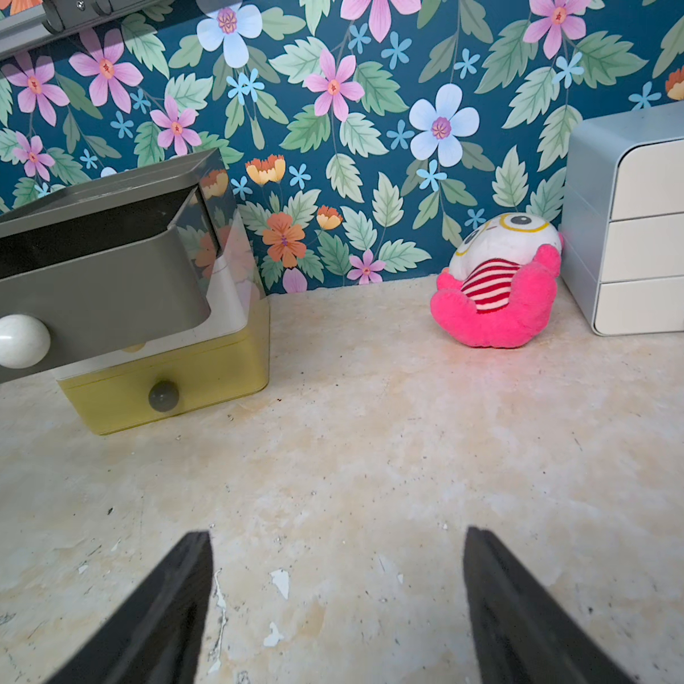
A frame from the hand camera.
How should I move — left/right, up/down — so the gripper aims at the grey drawer located at 82,262 in cm? Round it. Don't use digits.
Fourteen centimetres to the left, two centimetres up.
How far ahead, along the approach direction, is the grey drawer located at 82,262 from the gripper fingers in cm? Round it. Don't use digits.
Fifteen centimetres.
From the tips of the fingers, how far forward along the approach axis is the white knob located at 18,336 in cm? Round it. Don't use digits.
Thirteen centimetres.
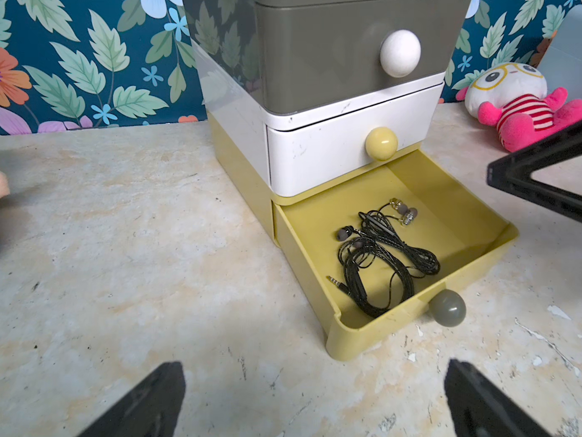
How should I move — left/right, up/down — so the gripper aims at the white drawer located at 315,153 in cm? Round it. Don't use digits.
Zero centimetres to the left, three centimetres up.
How far ahead, along the approach direction, is the bottom drawer located at 457,228 from the gripper fingers in cm? Round it. Don't use digits.
Twenty-two centimetres.
From the tips of the fingers, how far forward along the approach axis is the white drawer located at 315,153 in cm? Round it. Don't use digits.
Seventeen centimetres.
